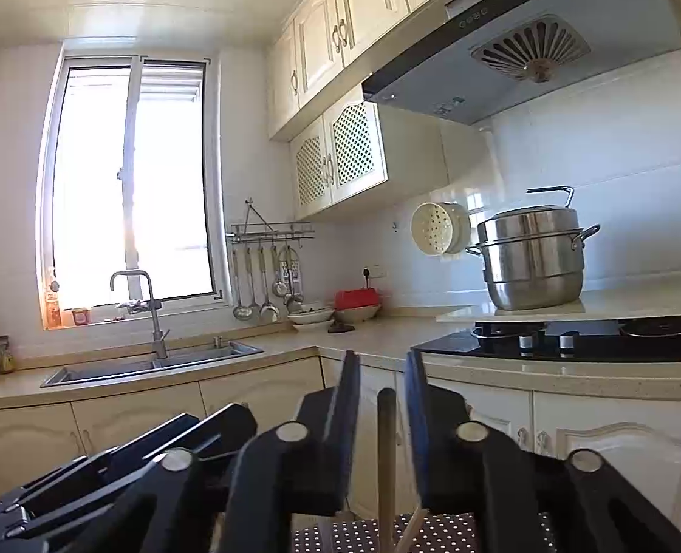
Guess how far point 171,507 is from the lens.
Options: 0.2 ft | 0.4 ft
0.2 ft
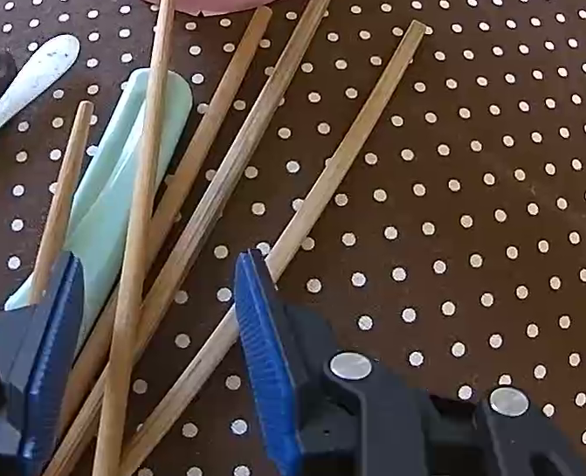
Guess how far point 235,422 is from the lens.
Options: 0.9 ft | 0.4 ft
0.4 ft
